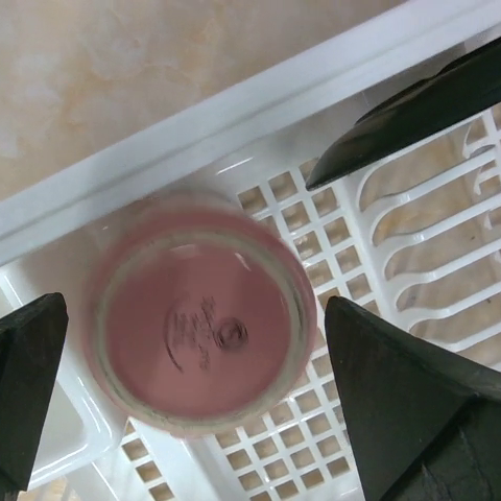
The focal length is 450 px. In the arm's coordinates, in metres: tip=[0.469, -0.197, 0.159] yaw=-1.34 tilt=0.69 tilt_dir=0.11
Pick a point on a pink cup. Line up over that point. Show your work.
Pink cup: at (201, 312)
Where the gripper would land: (189, 301)
Gap right in the picture ≈ 0.004 m
Gap up in the picture ≈ -0.004 m
Picture right, in the arm's axes = (cos(yaw), sin(yaw)) = (cos(-1.34), sin(-1.34)) = (0.229, -0.973)
Picture up, in the arm's axes = (-sin(yaw), cos(yaw)) = (0.973, 0.229)
Move = gap right × picture right + gap up × picture up = 0.004 × (0.229, -0.973) + (-0.004) × (0.973, 0.229) = (-0.003, -0.005) m
Goal = tip + move = (0.469, -0.197) + (-0.003, -0.005) = (0.466, -0.202) m
Length of the move = √((-0.003)² + (-0.005)²) = 0.006 m
Lined up to begin with (within 0.02 m)? 0.006 < 0.02, so yes
